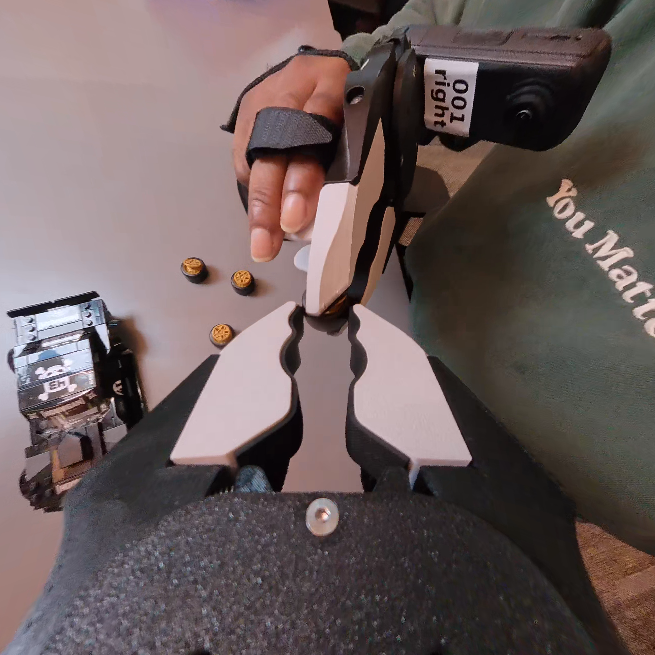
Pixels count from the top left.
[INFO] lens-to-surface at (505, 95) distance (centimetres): 14
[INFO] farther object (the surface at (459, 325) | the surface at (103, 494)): surface at (459, 325)
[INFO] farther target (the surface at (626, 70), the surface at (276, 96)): surface at (626, 70)
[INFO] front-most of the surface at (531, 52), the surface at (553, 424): surface at (531, 52)
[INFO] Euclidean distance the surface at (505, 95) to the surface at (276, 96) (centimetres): 12
